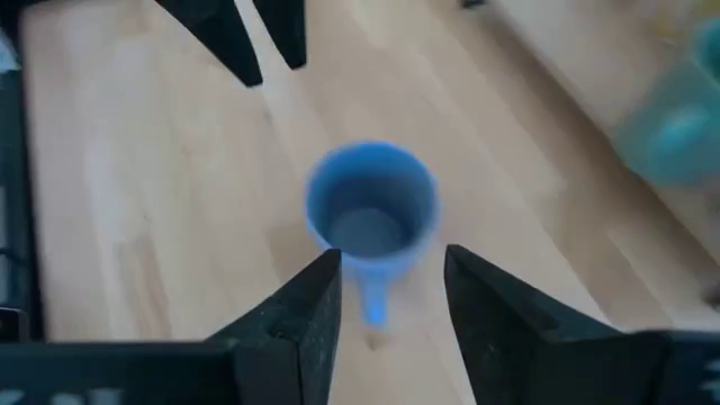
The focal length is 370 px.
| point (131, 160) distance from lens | 0.364 meters |
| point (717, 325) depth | 0.294 meters |
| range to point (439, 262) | 0.318 meters |
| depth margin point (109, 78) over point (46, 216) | 0.070 meters |
